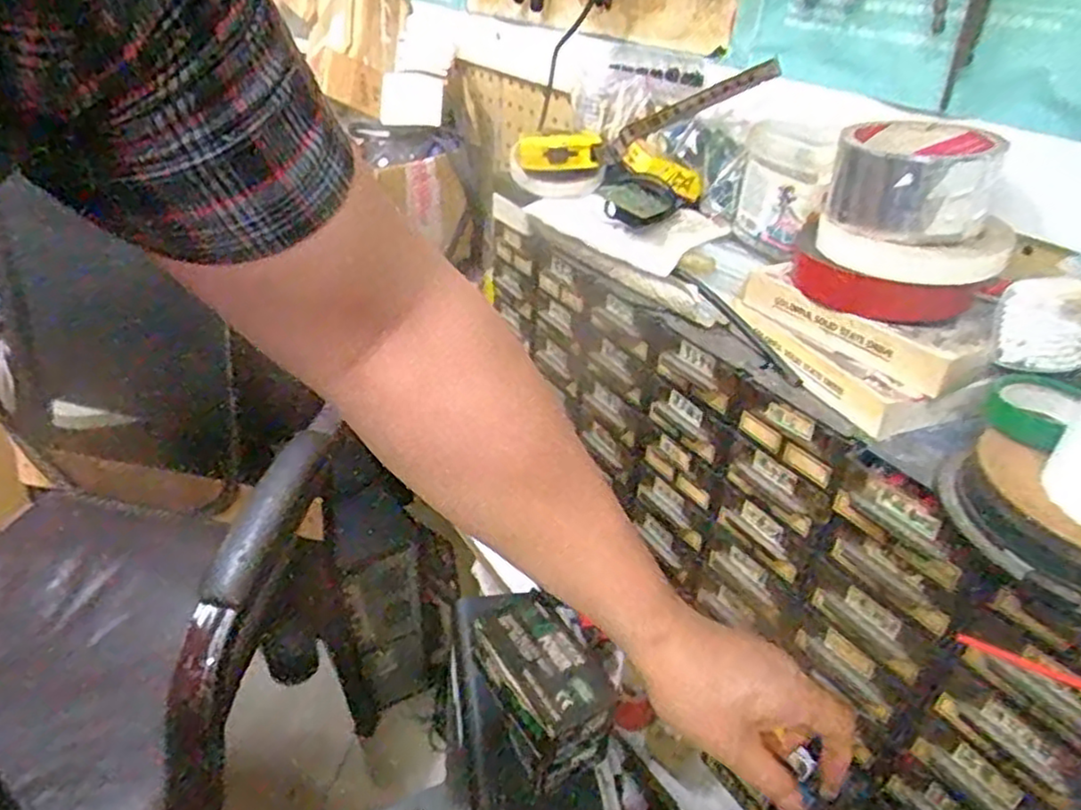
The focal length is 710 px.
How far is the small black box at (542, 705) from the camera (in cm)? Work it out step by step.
Opposite edges: (500, 595), (583, 772)
True span: about 11.2 cm
Apparent span = sqrt((583 - 500)^2 + (772 - 595)^2) = 195 px
Depth = focal length * true span / apparent span = 710 * 11.2 / 195 = 40.8 cm
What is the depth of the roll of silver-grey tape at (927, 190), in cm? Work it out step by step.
Opposite edges: (831, 180), (996, 180)
True span: about 9.9 cm
Apparent span = 996 - 831 = 165 px
Depth = focal length * true span / apparent span = 710 * 9.9 / 165 = 42.6 cm
